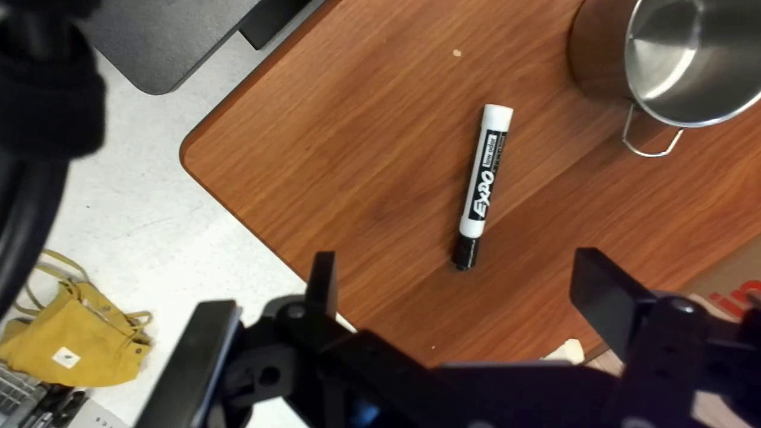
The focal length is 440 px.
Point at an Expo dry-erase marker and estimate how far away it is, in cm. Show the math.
Pixel: (484, 163)
Opposite edges: (458, 269), (499, 105)
Apparent size = √((499 − 458)² + (269 − 105)²) = 169 px
Actual size ≈ 12.4 cm
Depth = focal length × actual size ÷ apparent size = 440 × 12.4 ÷ 169 = 32.3 cm
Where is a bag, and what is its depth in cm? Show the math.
Pixel: (90, 333)
Opposite edges: (27, 307), (140, 368)
Apparent size = √((140 − 27)² + (368 − 307)²) = 128 px
Actual size ≈ 32.8 cm
Depth = focal length × actual size ÷ apparent size = 440 × 32.8 ÷ 128 = 112.7 cm
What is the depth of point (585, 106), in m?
0.307
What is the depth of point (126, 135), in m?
0.989
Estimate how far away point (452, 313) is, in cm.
35.8
